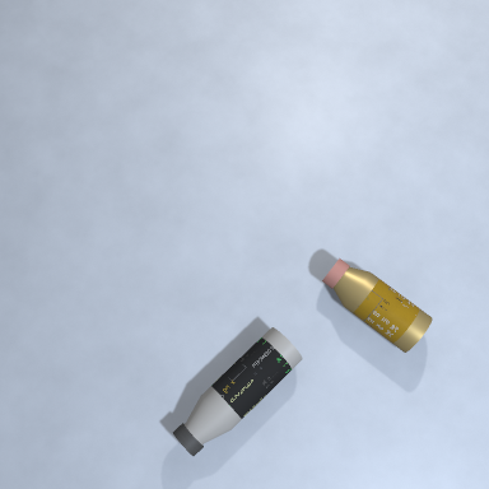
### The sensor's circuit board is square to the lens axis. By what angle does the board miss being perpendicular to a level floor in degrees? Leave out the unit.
74

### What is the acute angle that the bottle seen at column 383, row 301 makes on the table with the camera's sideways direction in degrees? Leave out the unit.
38

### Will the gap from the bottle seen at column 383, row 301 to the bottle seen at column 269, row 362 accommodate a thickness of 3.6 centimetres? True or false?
true

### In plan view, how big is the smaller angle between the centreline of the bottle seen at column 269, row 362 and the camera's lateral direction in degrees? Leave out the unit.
44

